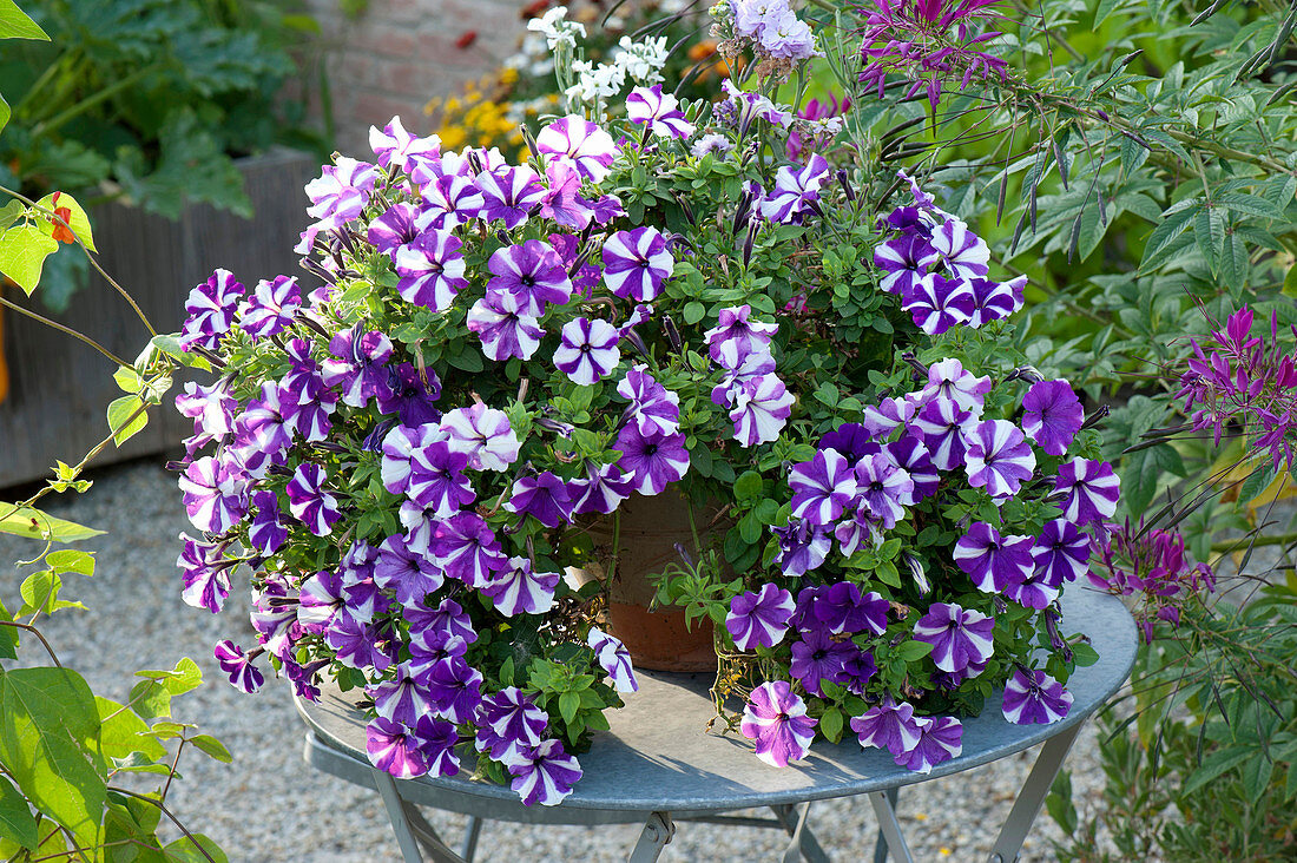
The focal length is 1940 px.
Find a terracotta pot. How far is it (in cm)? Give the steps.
Position in the image: (638, 592)
Endpoints: (632, 499), (670, 670)
Apparent size = √((670 - 632)² + (670 - 499)²) = 175 px
Real size ≈ 13.1 cm
Distance from the camera = focal length × real size / apparent size = 1940 × 13.1 / 175 = 145.2 cm
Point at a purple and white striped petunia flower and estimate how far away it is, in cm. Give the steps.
Position in the image: (777, 723)
Endpoints: (764, 683), (788, 764)
Apparent size = √((788 - 764)² + (764 - 683)²) = 84 px
Real size ≈ 5.8 cm
Distance from the camera = focal length × real size / apparent size = 1940 × 5.8 / 84 = 134.0 cm
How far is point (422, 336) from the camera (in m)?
1.28
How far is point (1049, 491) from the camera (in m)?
1.35
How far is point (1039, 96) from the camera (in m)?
1.41
